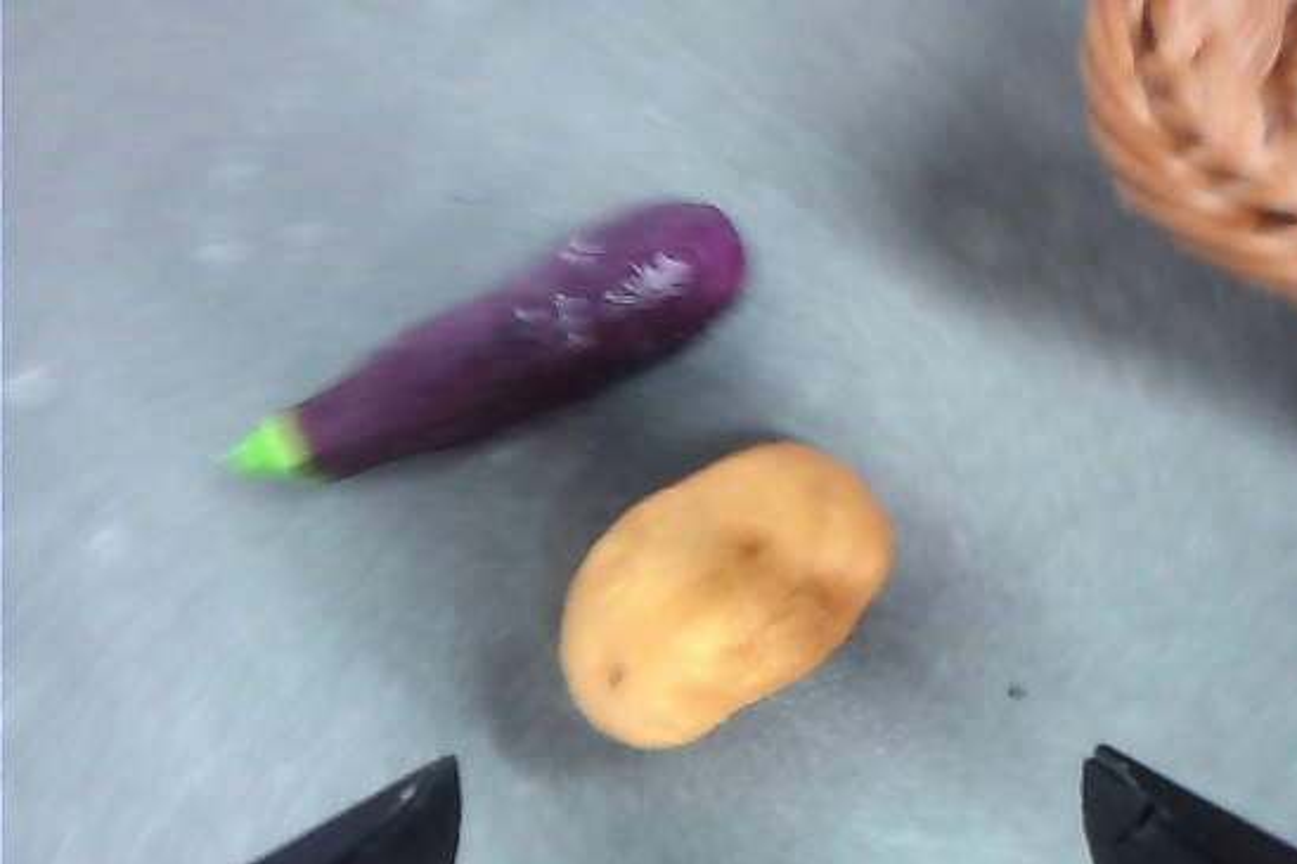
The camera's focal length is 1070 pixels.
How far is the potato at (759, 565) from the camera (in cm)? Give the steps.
Actual size ≈ 9.4 cm
Endpoints: (569, 679), (872, 499)
Apparent size = √((872 − 569)² + (679 − 499)²) = 352 px
Depth = focal length × actual size / apparent size = 1070 × 9.4 / 352 = 28.6 cm
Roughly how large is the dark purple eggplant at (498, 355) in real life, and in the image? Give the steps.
Actual size ≈ 17.2 cm
Endpoints: (266, 472), (738, 236)
Apparent size = √((738 − 266)² + (472 − 236)²) = 528 px
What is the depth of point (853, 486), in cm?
27.7
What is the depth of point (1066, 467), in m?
0.308
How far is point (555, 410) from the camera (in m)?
0.345
